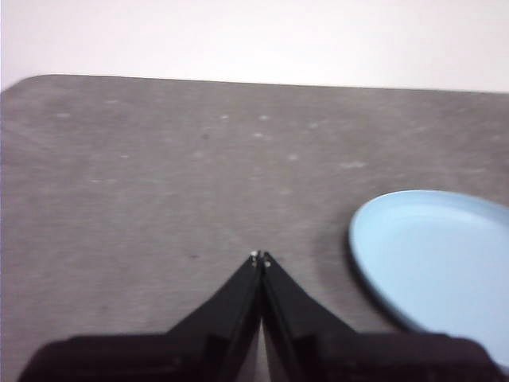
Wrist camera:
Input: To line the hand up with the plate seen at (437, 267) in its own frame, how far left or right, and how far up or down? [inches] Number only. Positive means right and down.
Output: [6.0, 3.8]
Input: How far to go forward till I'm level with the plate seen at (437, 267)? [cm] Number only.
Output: 15.4
